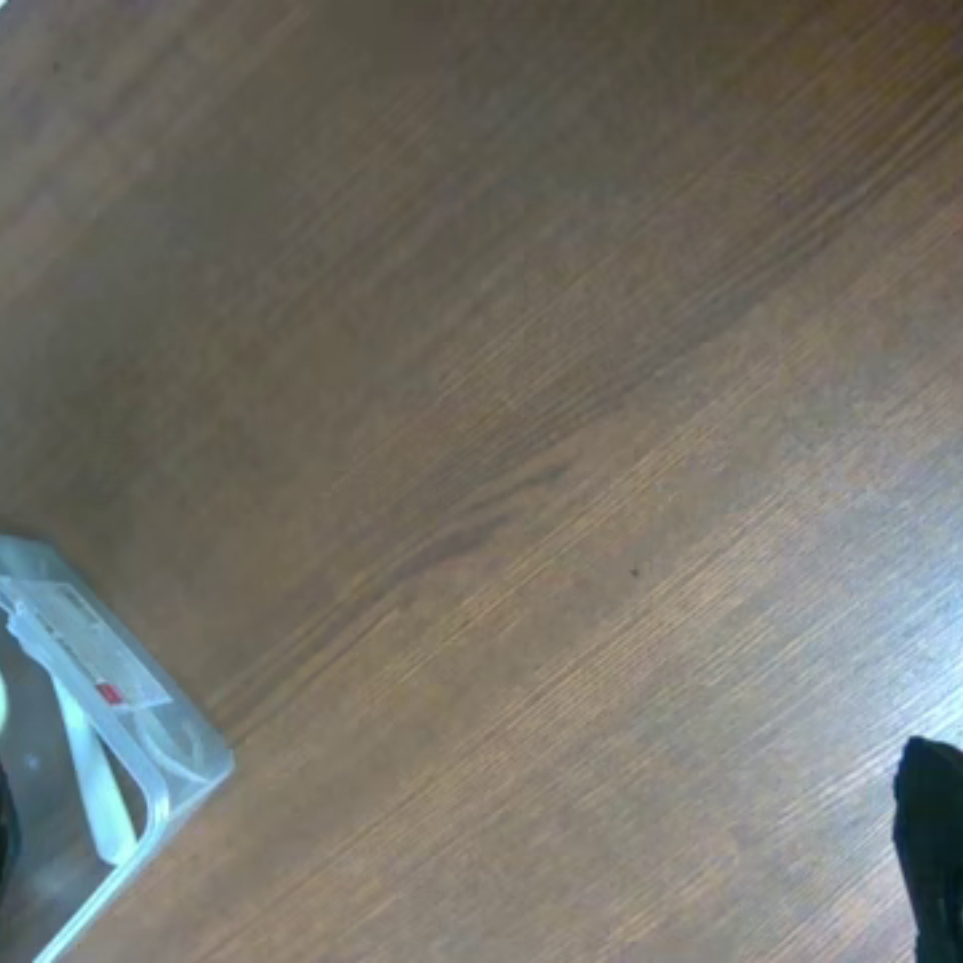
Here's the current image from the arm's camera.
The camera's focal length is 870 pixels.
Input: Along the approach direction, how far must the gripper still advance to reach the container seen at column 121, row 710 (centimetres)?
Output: Approx. 21.4 centimeters.
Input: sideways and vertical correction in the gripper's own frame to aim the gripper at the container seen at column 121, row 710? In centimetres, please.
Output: The gripper should go 13.0 centimeters left and 16.5 centimeters down.
